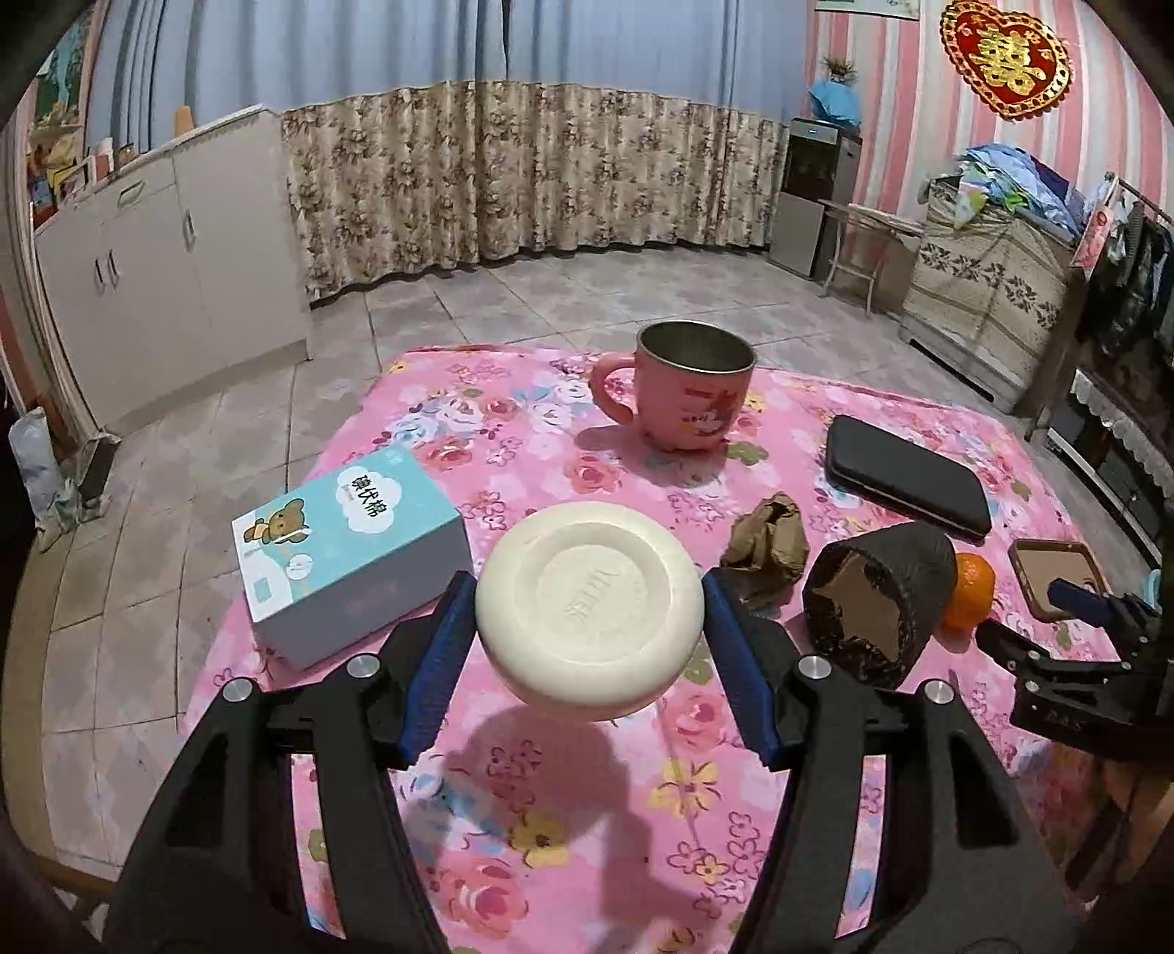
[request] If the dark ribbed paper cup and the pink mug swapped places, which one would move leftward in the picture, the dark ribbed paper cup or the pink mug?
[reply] The dark ribbed paper cup.
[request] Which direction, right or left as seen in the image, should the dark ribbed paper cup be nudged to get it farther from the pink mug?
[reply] Right.
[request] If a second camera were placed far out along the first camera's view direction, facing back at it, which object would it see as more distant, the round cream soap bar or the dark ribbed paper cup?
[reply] The round cream soap bar.
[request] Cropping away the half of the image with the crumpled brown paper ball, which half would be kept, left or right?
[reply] Left.
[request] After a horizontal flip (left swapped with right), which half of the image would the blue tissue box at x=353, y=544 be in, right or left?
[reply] Right.
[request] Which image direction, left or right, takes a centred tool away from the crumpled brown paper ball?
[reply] Left.
